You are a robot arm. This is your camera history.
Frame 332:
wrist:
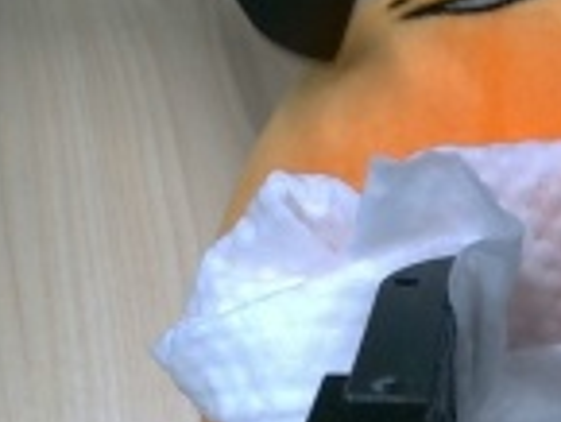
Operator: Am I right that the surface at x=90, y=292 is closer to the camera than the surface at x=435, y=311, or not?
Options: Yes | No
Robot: No
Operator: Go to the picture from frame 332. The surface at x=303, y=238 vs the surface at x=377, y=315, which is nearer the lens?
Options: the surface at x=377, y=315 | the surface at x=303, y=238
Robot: the surface at x=377, y=315
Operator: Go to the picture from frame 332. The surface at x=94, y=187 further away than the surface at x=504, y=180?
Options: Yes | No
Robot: Yes
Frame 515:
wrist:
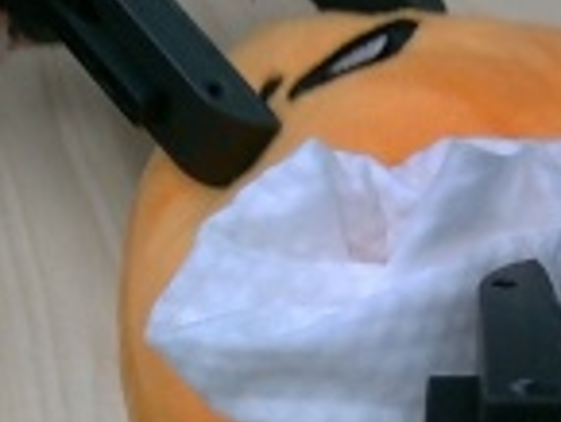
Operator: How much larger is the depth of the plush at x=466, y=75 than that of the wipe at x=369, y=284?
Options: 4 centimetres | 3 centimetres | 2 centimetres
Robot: 4 centimetres
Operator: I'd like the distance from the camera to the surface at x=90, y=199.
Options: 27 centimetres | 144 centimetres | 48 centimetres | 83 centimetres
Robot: 27 centimetres
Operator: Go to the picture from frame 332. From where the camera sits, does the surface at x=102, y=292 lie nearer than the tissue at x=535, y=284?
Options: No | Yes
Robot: No
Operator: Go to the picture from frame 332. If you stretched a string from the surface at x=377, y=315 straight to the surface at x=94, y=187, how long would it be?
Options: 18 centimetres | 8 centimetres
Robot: 18 centimetres
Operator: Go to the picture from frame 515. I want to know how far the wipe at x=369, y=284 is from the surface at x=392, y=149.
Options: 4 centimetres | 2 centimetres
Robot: 4 centimetres
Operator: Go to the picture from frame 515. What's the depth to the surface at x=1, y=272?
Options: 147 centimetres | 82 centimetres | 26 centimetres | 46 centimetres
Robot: 26 centimetres
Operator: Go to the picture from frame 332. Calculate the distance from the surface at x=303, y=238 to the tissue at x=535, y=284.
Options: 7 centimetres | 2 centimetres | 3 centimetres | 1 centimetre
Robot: 3 centimetres
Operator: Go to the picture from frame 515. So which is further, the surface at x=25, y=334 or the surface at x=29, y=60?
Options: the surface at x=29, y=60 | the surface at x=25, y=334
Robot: the surface at x=29, y=60
